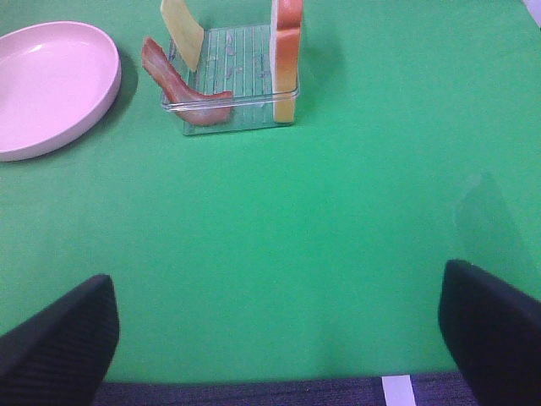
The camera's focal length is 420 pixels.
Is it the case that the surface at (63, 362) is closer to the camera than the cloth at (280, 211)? Yes
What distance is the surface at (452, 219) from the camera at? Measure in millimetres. Approx. 356 millimetres
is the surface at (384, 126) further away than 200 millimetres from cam Yes
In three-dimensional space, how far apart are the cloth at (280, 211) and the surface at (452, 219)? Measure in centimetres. Approx. 15 centimetres
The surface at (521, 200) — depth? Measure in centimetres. Approx. 36 centimetres
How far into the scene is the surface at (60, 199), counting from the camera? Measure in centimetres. Approx. 41 centimetres
